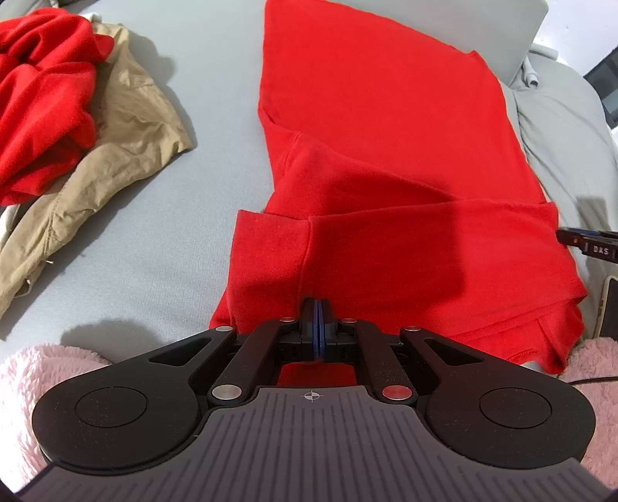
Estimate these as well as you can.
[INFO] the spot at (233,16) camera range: 288 mm
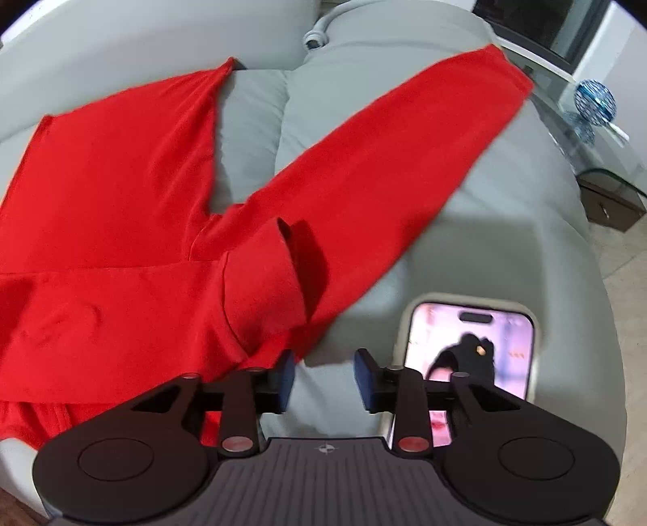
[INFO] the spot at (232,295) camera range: 186 mm
